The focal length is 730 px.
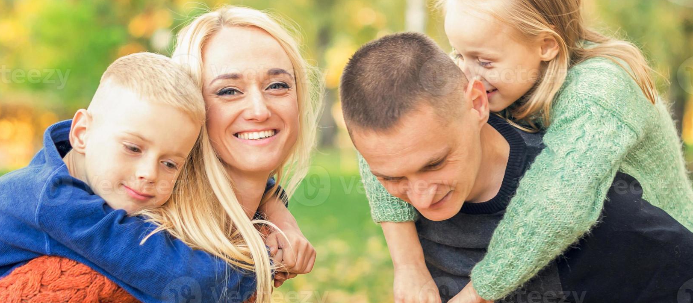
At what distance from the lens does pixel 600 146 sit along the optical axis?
2083 millimetres

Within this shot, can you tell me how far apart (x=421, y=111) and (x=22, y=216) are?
3.64ft

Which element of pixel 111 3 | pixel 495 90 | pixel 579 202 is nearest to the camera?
pixel 579 202

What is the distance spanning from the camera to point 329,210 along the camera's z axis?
43.5 feet

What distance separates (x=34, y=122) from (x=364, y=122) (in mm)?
21179

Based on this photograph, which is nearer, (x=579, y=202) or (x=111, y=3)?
(x=579, y=202)

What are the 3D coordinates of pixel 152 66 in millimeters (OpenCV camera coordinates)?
(-561, -246, 2120)

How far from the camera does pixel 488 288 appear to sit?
7.06 feet

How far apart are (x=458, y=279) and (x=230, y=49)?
105cm

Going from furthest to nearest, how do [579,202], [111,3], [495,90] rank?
[111,3] > [495,90] > [579,202]

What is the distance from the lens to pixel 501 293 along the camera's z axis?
2.14 m

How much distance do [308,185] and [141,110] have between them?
40.7ft

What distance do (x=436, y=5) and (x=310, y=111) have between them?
60 cm

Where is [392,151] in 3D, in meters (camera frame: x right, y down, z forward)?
(0.13, 0.00, 2.01)

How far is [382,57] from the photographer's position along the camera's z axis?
6.85 feet

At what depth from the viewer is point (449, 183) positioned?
2.06 meters

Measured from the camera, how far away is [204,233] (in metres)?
2.18

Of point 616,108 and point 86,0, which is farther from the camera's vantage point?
point 86,0

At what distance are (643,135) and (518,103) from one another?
43cm

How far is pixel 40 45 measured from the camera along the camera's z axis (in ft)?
58.6

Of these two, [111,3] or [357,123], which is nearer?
[357,123]

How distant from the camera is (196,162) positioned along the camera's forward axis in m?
2.29

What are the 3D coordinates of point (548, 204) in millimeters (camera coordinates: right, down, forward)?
(559, 147, 2031)
